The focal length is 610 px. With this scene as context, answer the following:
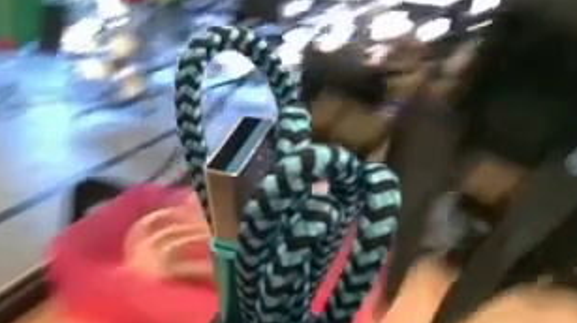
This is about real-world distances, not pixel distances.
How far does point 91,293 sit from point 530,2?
1.216 feet

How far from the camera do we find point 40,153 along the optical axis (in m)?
3.453

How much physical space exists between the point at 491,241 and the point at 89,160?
3.445 meters

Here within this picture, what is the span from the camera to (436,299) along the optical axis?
0.623 meters

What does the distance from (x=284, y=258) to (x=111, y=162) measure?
3564 millimetres

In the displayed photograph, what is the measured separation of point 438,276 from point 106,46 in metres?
3.981

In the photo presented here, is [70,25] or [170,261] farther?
[70,25]

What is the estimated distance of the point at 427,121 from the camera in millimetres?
263

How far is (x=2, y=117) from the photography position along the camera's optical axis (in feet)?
13.409

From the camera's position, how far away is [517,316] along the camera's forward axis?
614 millimetres

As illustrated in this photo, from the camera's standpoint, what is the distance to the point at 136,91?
4.309m

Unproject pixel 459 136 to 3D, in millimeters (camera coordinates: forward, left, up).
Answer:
(264, -69, 10)

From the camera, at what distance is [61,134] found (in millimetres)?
3852

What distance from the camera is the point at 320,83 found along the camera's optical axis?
0.281 metres

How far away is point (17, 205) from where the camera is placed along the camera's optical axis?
107.10 inches

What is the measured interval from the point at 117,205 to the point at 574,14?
44.1 cm

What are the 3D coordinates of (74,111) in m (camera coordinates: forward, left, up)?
(4.373, 1.575, 0.368)

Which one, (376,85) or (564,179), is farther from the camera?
(376,85)

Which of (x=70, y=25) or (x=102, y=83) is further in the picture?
(x=70, y=25)

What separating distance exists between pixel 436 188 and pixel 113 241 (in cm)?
37.8

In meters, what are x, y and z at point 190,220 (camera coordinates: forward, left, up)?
(0.585, 0.096, -0.058)

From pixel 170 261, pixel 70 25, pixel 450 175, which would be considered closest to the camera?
pixel 450 175

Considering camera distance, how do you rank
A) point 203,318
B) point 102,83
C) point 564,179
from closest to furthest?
point 564,179 → point 203,318 → point 102,83
